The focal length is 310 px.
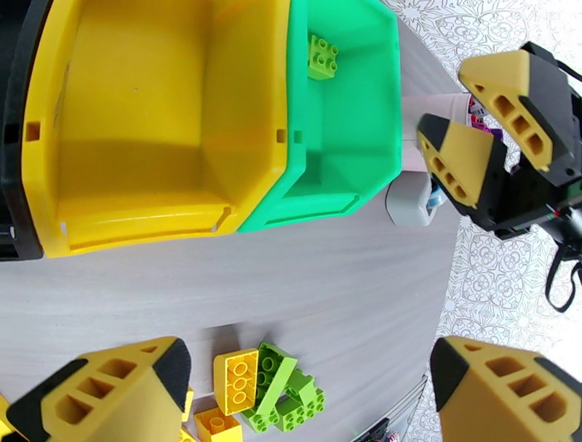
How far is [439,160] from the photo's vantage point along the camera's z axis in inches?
7.48

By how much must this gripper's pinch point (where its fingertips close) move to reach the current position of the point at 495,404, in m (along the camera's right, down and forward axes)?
(0.045, -0.002, -0.040)

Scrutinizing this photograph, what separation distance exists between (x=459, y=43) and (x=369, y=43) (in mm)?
328

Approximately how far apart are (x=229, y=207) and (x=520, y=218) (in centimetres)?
17.2

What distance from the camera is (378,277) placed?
0.40 meters

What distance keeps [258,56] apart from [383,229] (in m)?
0.29

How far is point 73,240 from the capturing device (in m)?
0.11

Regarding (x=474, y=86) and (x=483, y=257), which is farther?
(x=483, y=257)

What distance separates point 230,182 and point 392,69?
6.27 inches

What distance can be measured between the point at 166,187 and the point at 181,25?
0.372 feet

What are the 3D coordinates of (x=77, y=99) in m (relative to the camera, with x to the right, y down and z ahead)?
(-0.130, -0.068, 0.130)

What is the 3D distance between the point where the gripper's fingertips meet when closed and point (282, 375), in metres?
0.17

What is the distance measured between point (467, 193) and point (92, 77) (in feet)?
0.81

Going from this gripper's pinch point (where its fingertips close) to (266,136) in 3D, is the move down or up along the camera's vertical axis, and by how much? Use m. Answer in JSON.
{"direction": "up", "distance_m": 0.087}

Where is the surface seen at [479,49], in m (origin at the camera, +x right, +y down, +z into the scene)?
(0.323, -0.299, 0.409)

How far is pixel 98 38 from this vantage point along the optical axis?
0.423 feet

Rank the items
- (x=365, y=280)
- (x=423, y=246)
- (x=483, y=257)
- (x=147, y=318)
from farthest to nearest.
(x=483, y=257) → (x=423, y=246) → (x=365, y=280) → (x=147, y=318)

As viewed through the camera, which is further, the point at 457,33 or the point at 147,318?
the point at 457,33

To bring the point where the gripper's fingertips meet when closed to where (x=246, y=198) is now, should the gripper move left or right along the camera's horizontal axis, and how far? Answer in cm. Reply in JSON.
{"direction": "left", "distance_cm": 3.1}

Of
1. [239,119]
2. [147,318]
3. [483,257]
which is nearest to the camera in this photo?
[239,119]

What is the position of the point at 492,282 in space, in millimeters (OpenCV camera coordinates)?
(460, 160, 609)

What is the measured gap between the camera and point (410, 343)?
541mm

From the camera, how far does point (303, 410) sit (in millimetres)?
283

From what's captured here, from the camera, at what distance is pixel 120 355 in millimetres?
70

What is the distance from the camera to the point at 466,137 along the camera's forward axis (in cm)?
18.4

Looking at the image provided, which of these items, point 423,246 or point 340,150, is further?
point 423,246

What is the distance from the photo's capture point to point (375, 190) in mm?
246
